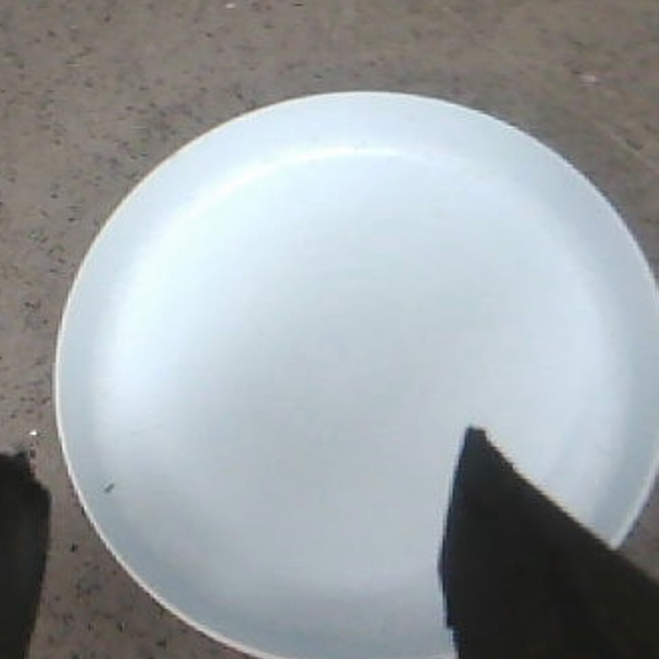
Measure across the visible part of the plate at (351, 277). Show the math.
True size ≈ 18.5 cm
Opposite edges: (111, 548), (606, 200)
Apparent size = sqrt((606 - 111)^2 + (548 - 200)^2) = 605 px
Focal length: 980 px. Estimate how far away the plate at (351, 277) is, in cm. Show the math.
Distance from the camera = focal length * true size / apparent size = 980 * 18.5 / 605 = 30.0 cm
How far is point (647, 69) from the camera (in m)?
0.344
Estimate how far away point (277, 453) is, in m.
0.307
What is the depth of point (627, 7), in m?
0.354
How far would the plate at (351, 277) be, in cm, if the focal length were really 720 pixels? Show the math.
Distance from the camera = focal length * true size / apparent size = 720 * 18.5 / 605 = 22.0 cm
